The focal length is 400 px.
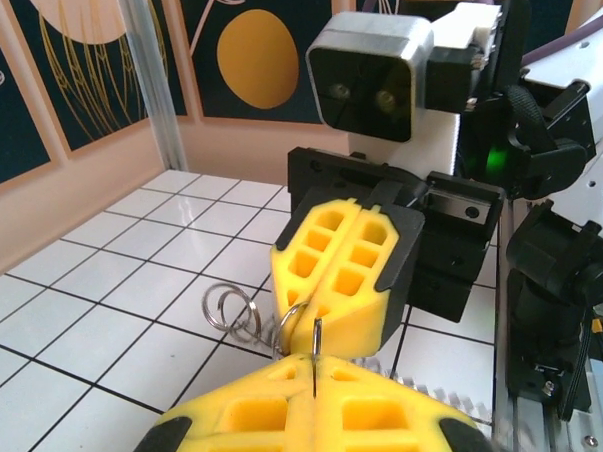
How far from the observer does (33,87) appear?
655 millimetres

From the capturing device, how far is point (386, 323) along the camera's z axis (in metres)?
0.150

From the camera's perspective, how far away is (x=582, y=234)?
1.103 ft

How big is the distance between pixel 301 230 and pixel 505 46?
15.4 centimetres

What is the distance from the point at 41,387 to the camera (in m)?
0.430

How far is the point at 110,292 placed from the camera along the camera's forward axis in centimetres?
55.7

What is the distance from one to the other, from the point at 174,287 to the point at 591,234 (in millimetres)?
490

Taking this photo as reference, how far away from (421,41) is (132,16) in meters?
0.840

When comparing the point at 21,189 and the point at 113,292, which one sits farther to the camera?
the point at 21,189

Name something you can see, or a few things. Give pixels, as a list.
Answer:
- thin silver ring (317, 334)

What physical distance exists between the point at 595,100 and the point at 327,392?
0.943 ft

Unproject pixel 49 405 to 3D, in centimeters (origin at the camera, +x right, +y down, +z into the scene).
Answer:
(-26.4, 18.8, 41.1)

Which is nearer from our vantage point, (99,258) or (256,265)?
(256,265)

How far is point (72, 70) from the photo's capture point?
71.2cm

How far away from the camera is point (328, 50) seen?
0.141 meters

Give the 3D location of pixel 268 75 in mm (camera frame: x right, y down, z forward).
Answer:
(-64, -292, 770)

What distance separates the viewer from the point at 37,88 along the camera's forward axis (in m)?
0.661

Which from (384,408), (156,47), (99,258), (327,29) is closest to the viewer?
(384,408)
